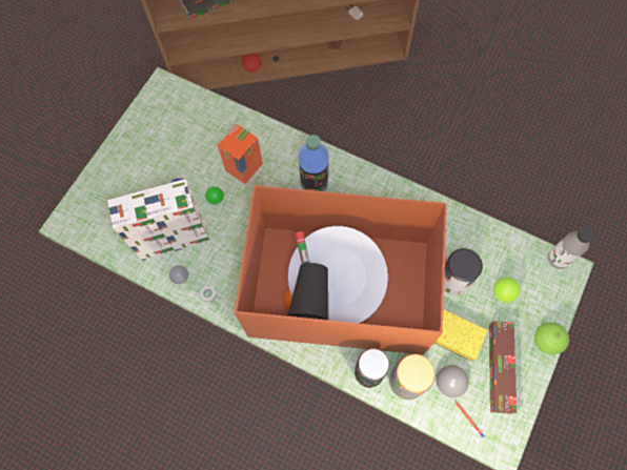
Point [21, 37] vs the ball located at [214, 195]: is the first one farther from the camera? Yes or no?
yes
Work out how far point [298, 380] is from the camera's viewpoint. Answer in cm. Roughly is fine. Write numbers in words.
one hundred ninety-three centimetres
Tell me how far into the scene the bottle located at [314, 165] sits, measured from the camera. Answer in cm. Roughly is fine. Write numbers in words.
one hundred twenty-nine centimetres
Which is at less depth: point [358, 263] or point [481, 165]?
point [358, 263]
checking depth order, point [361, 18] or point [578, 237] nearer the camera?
point [578, 237]
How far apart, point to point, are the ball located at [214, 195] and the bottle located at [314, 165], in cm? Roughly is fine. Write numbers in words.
twenty-five centimetres
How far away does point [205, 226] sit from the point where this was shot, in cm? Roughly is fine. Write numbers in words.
one hundred thirty-seven centimetres
